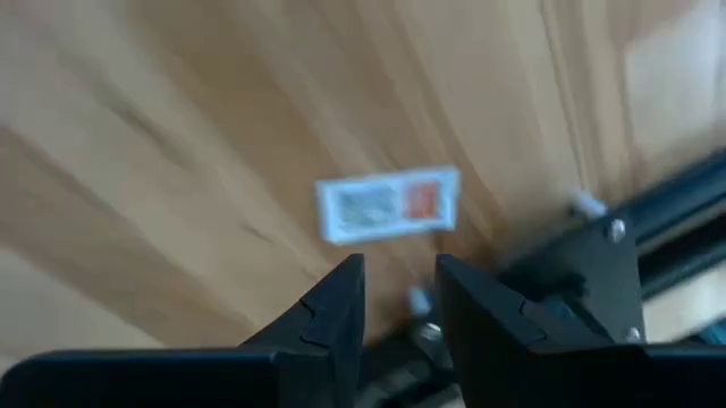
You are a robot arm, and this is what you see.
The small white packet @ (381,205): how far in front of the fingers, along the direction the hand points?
87 millimetres.
